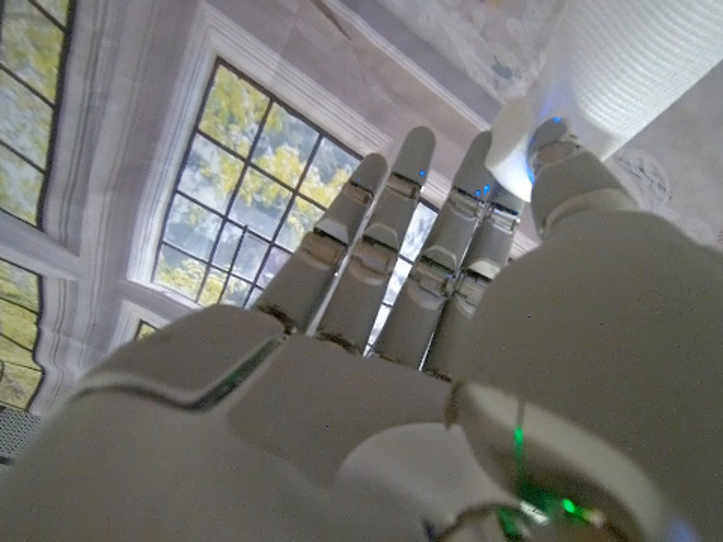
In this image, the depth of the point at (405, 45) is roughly thirty-three centimetres.
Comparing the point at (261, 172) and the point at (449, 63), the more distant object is the point at (261, 172).
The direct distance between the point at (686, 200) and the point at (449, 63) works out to thirty-four centimetres.
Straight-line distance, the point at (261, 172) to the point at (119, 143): fourteen centimetres.
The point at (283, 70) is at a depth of thirty-four centimetres.
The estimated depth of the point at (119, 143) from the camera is thirty-nine centimetres.
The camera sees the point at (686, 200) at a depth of thirty-seven centimetres.
